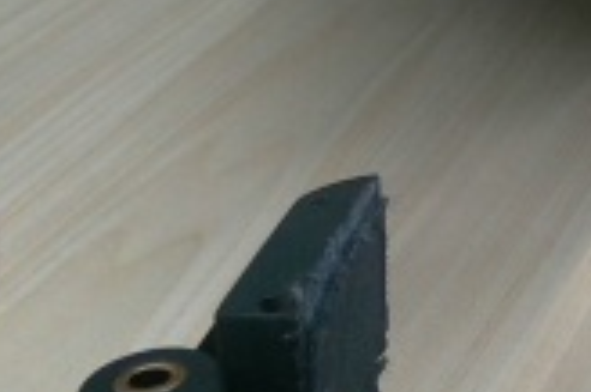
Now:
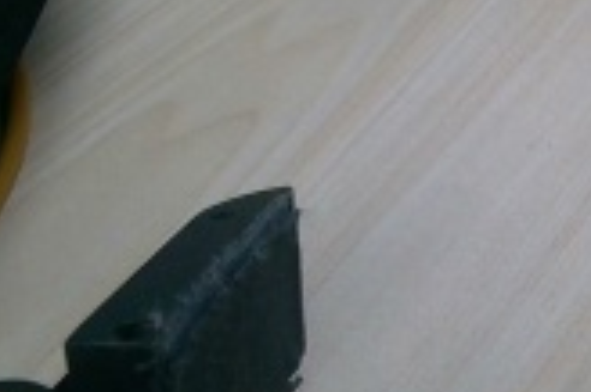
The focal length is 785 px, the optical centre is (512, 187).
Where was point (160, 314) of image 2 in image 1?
on the gripper
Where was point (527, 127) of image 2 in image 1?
[451, 232]
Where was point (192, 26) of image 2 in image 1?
[139, 155]
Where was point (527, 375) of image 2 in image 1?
out of view
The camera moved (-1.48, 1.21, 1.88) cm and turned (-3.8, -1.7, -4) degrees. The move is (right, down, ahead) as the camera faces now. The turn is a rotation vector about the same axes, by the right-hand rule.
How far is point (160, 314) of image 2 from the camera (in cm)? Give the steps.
Same point in image 1: it moves with the camera, so can't triangulate
Depth by eye ≈ 6.8 cm
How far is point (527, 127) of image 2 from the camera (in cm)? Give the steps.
Same point in image 1: (451, 232)
Lens distortion: small
Without the rotation = (451, 232) rotated by (3.8, 1.7, 4) degrees = (473, 176)
Disparity in x = 473 − 527 = -54 px
Pixels from centre = 473 − 512 = -39 px
Depth = (focal length × move right − pixels from centre × move ahead) ÷ disparity = (785 × (-1.48) − (-39) × 1.88) ÷ (-54) = (-1161.8 − (-73.32)) ÷ (-54) = -1088.48 ÷ (-54) = 20.2 cm
